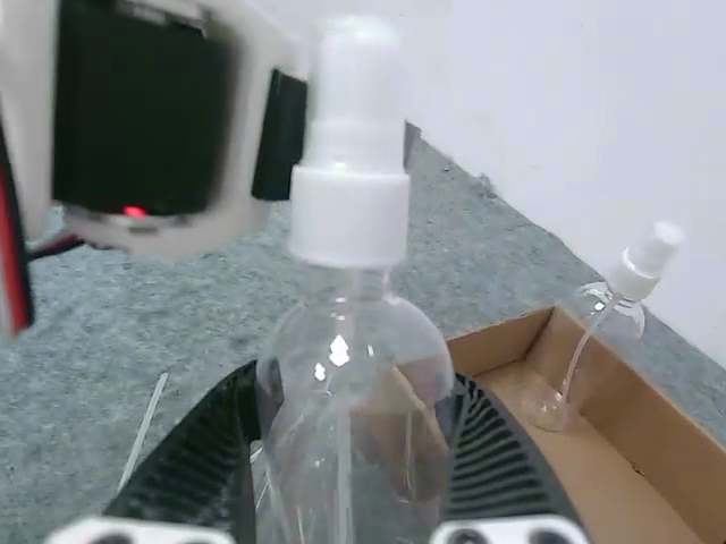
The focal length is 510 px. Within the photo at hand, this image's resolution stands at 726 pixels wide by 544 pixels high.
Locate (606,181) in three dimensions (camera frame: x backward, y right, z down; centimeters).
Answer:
(-49.2, 22.3, -8.7)

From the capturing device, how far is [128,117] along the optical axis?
0.275ft

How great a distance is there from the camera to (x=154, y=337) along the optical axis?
28.5cm

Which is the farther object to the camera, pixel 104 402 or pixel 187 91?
pixel 104 402

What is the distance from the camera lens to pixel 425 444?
10.8cm

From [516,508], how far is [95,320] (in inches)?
10.53

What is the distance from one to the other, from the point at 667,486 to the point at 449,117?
18.27 inches

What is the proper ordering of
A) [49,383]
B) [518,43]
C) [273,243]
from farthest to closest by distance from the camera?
[518,43] → [273,243] → [49,383]

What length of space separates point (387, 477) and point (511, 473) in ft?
0.095

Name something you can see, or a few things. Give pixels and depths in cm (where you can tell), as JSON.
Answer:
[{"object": "clear bottle", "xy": [349, 387]}, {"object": "cardboard box", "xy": [635, 431], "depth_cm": 30.4}]

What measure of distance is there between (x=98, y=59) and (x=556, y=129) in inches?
20.15

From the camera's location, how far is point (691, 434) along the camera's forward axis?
28.3cm

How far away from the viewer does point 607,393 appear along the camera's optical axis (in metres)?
0.318

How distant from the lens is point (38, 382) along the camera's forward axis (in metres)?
0.246

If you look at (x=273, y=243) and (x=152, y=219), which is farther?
(x=273, y=243)

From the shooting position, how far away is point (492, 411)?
10.6cm

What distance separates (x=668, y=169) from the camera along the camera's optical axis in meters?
0.447

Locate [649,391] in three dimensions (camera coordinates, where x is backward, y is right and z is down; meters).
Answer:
(-0.300, 0.161, 0.070)
